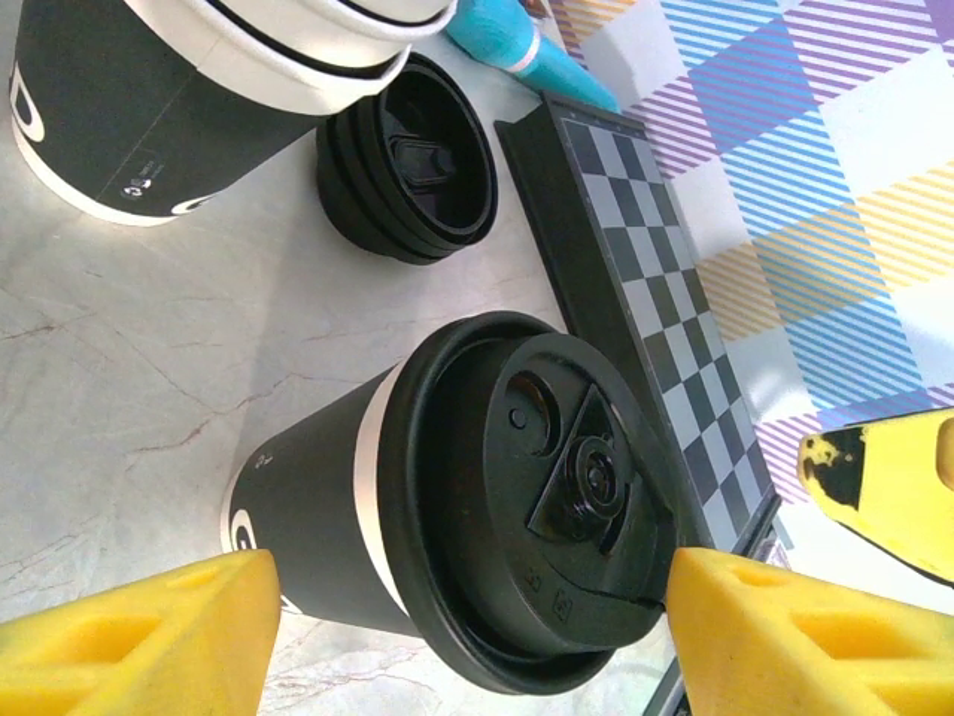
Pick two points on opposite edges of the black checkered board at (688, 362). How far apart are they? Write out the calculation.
True span: about 32.0 cm
Edge pixels: (603, 126), (746, 523)
Span in the image = sqrt((746 - 603)^2 + (523 - 126)^2) = 422 px
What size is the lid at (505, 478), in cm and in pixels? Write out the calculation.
True span: about 6.9 cm
Edge pixels: (441, 371), (610, 654)
Span in the image = sqrt((610 - 441)^2 + (654 - 371)^2) = 330 px
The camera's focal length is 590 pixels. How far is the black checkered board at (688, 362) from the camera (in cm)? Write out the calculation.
Distance from the camera = focal length * true span / span in the image = 590 * 32.0 / 422 = 44.7 cm
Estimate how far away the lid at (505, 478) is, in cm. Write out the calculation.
Distance from the camera = focal length * true span / span in the image = 590 * 6.9 / 330 = 12.3 cm
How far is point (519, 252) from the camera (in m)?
0.387
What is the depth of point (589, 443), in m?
0.134
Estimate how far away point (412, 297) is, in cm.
29.8
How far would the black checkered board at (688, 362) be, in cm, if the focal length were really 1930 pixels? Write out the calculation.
Distance from the camera = focal length * true span / span in the image = 1930 * 32.0 / 422 = 146.4 cm
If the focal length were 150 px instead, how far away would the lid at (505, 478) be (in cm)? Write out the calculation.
Distance from the camera = focal length * true span / span in the image = 150 * 6.9 / 330 = 3.1 cm
